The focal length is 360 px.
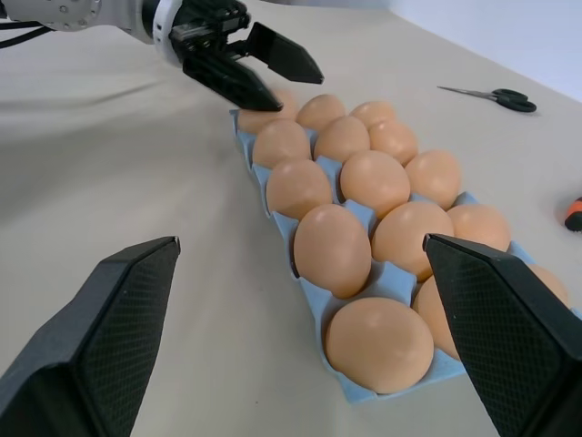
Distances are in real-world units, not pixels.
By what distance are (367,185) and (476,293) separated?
0.152m

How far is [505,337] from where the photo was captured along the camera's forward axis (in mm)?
67

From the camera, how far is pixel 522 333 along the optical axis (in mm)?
63

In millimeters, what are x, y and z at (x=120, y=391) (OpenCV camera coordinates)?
(-31, 32, 66)

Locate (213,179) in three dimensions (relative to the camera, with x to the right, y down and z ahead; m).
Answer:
(-0.057, -0.030, 0.283)

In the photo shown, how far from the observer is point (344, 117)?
0.876ft

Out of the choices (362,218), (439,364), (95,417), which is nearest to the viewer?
(95,417)

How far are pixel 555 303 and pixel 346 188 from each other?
6.81 inches

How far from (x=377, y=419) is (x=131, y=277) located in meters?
0.143

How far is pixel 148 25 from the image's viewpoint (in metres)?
0.273

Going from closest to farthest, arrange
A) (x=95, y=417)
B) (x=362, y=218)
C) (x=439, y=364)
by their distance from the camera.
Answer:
(x=95, y=417)
(x=439, y=364)
(x=362, y=218)

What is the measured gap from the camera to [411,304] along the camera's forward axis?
0.589 feet

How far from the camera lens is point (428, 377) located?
15.3 cm

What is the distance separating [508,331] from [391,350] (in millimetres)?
83

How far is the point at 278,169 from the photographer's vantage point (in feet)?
0.728

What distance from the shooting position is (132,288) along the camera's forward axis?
0.235 feet

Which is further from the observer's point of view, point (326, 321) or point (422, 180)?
point (422, 180)

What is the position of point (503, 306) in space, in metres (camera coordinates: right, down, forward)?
(0.042, 0.017, 0.068)

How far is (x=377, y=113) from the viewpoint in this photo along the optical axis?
0.969 feet

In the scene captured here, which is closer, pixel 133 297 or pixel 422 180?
pixel 133 297

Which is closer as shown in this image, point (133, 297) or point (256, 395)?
point (133, 297)

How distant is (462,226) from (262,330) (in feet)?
0.432

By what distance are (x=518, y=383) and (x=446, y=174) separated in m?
0.199
